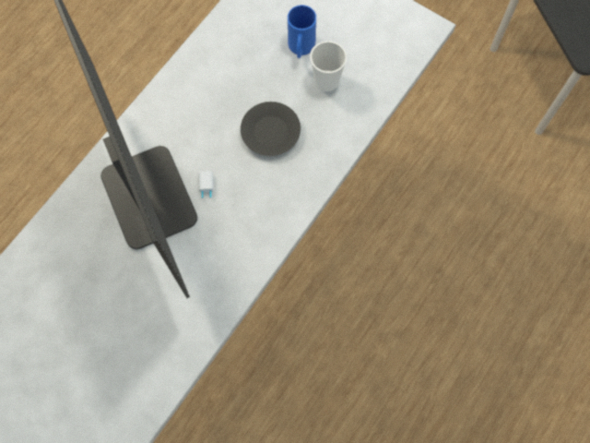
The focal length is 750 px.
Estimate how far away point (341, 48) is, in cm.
172.6
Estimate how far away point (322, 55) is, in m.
1.768
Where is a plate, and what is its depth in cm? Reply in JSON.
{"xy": [270, 128], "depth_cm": 177.1}
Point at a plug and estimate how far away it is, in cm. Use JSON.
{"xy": [206, 183], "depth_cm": 170.6}
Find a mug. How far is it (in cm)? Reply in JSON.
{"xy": [301, 37], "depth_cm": 175.2}
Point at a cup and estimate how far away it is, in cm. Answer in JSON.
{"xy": [328, 62], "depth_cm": 179.4}
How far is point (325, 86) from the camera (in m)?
1.777
